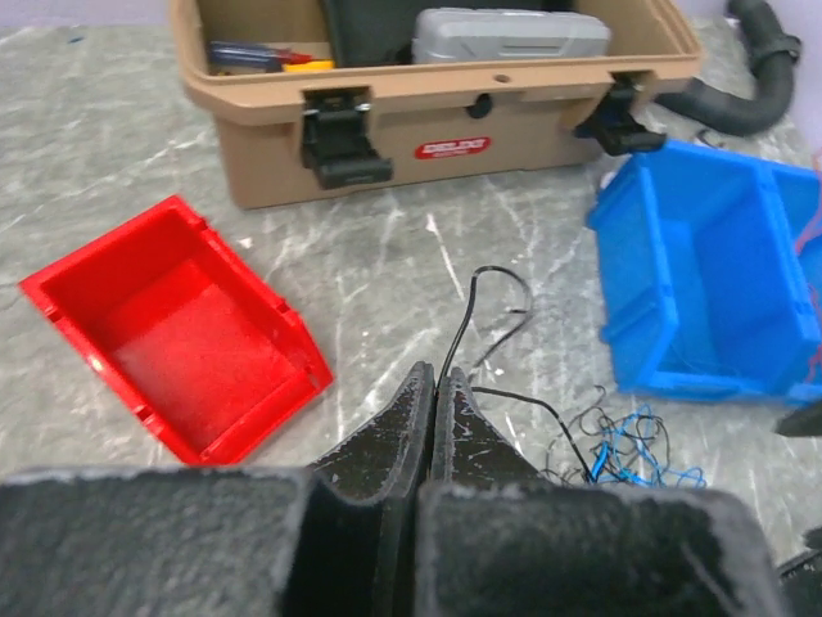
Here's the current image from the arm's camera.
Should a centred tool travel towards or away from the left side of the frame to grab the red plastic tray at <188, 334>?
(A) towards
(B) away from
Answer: (A) towards
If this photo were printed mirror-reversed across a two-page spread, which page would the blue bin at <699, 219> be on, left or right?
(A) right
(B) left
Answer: (B) left
